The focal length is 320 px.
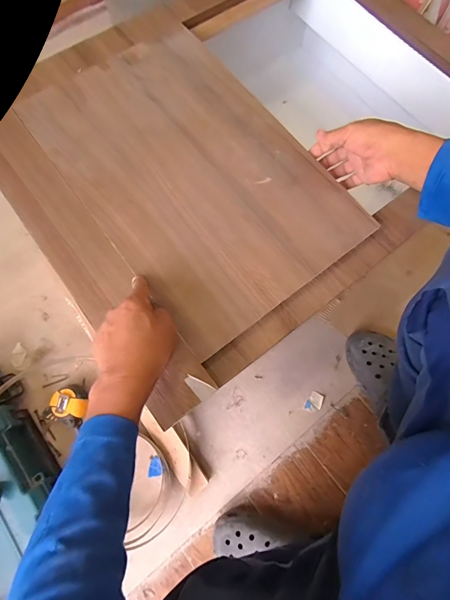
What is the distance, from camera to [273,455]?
0.63m

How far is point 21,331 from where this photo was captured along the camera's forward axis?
2.227 ft

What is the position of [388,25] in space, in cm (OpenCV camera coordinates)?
(31.4, -52.8, 62.0)

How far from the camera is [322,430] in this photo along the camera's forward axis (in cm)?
64.8

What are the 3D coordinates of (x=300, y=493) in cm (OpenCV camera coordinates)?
(14.5, 37.0, 61.6)

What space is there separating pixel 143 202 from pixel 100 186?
0.240ft

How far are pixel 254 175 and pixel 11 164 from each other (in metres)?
0.38

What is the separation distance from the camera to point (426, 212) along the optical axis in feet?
1.42

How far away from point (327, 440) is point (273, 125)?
591mm

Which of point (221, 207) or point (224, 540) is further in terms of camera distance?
point (224, 540)

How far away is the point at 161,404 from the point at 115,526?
163mm

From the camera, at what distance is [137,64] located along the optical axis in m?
0.55

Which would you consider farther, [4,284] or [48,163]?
[4,284]

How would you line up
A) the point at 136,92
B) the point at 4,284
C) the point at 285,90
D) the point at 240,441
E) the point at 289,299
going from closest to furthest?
1. the point at 289,299
2. the point at 136,92
3. the point at 240,441
4. the point at 4,284
5. the point at 285,90

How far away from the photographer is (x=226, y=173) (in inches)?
19.61

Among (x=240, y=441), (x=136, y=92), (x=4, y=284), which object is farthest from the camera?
(x=4, y=284)

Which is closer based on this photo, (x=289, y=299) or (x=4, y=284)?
(x=289, y=299)

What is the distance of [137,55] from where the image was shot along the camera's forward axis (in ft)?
1.83

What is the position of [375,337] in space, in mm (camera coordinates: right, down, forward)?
(297, 75, 636)

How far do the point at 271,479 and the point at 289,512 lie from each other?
0.212ft

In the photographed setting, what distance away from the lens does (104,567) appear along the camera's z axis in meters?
0.23

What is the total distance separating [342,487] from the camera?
62.0 cm

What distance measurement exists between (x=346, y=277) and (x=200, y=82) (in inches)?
16.14
